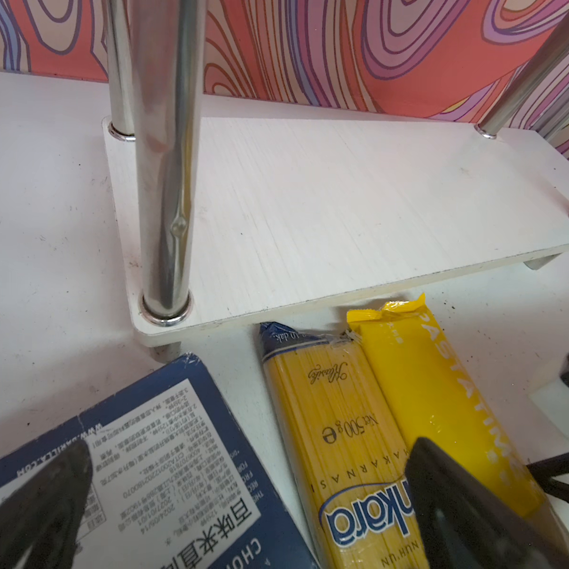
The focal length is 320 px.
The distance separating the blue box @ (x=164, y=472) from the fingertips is 0.06 m.
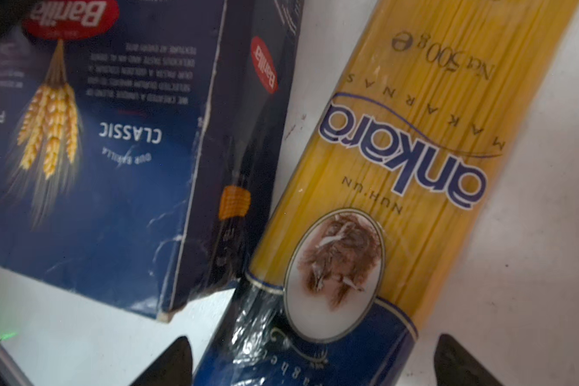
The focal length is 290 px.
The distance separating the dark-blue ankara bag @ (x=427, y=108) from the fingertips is 0.10 m.
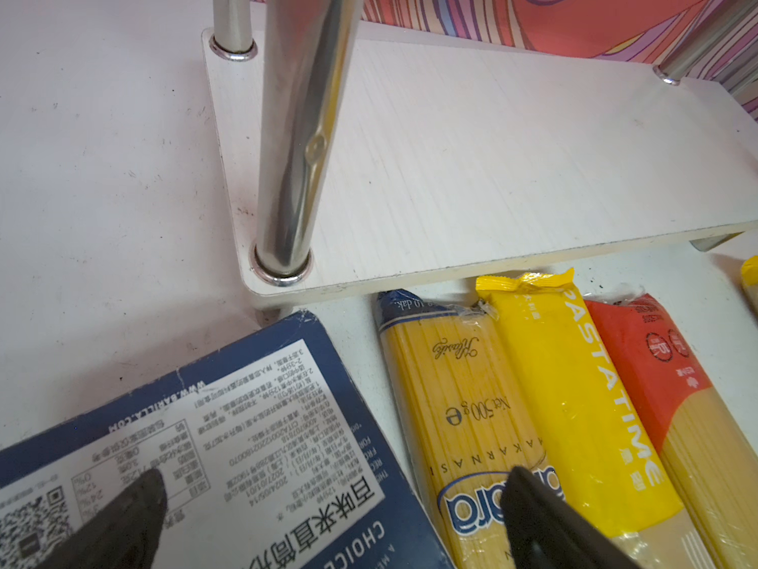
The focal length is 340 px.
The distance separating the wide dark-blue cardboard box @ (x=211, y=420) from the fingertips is 0.05 m.
